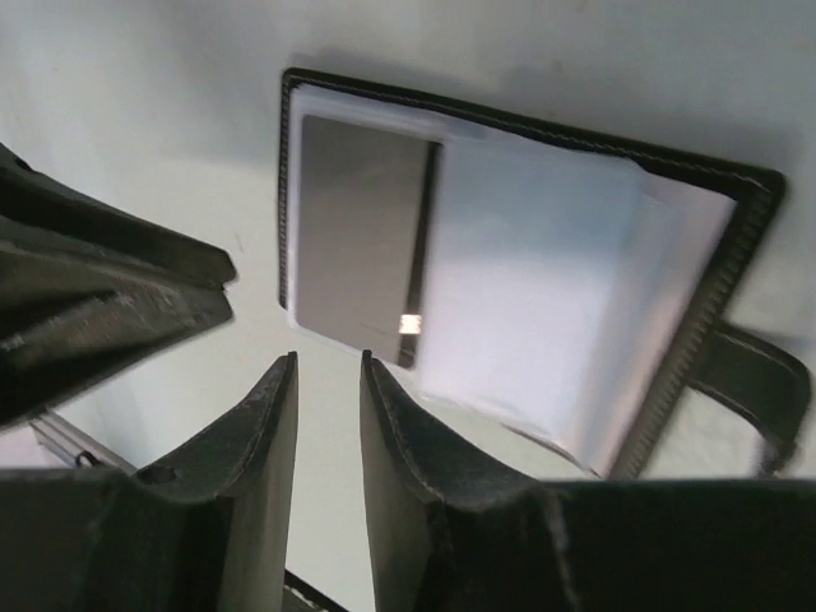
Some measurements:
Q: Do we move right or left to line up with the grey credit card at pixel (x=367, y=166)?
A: Confirmed: right.
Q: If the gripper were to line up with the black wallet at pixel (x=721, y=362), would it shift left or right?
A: Right.
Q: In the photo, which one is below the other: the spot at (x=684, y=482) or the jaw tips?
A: In the photo, the spot at (x=684, y=482) is below the jaw tips.
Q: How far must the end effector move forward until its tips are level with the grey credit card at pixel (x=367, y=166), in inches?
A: I'd say 2.7 in.
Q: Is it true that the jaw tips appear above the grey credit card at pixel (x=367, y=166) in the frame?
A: No.
